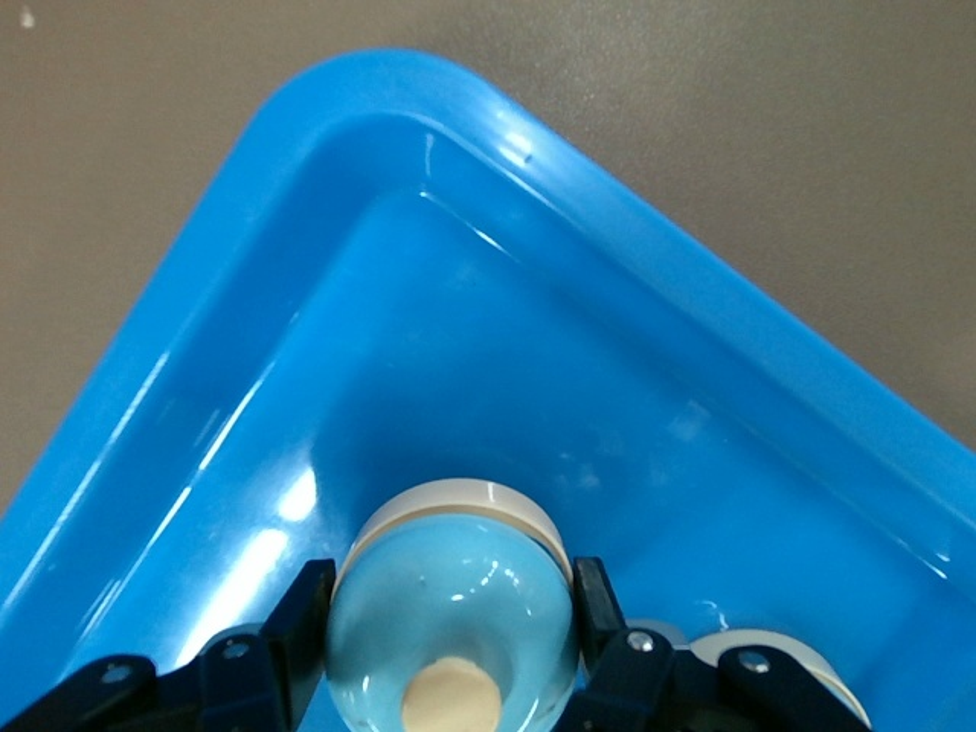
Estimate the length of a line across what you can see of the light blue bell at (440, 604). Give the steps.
True size ≈ 5.4 cm
Opposite edges: (331, 604), (572, 604)
Apparent size = 572 − 331 = 241 px
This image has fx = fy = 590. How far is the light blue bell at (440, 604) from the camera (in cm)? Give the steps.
Depth = focal length × true size ÷ apparent size = 590 × 5.4 ÷ 241 = 13.2 cm
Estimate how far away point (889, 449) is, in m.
0.13
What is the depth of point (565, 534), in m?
0.17
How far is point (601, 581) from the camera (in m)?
0.14
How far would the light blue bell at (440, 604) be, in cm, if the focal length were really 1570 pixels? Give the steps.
Depth = focal length × true size ÷ apparent size = 1570 × 5.4 ÷ 241 = 35.2 cm
